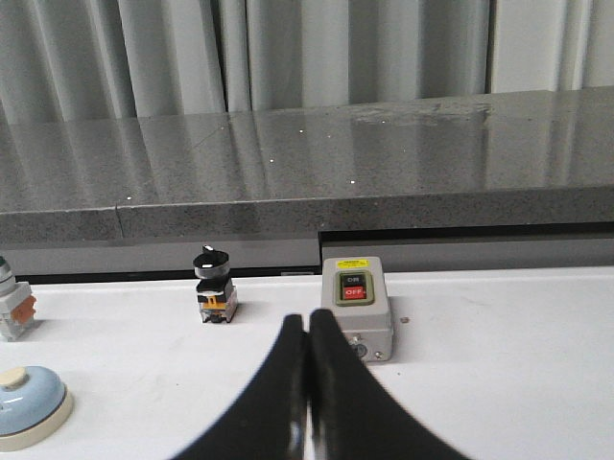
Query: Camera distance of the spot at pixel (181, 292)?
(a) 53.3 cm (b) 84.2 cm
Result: a
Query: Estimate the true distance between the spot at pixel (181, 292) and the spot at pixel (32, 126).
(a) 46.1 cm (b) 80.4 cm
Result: b
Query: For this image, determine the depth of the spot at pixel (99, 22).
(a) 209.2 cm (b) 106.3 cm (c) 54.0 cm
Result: b
